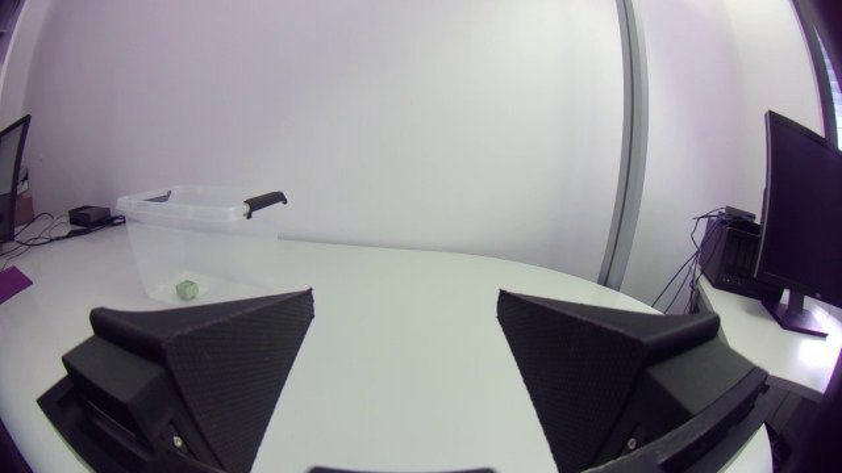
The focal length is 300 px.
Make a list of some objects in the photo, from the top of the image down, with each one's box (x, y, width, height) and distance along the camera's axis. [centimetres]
clear plastic bin: [117, 185, 168, 120]; 32.7 cm
green cube: [176, 280, 23, 21]; 38.5 cm

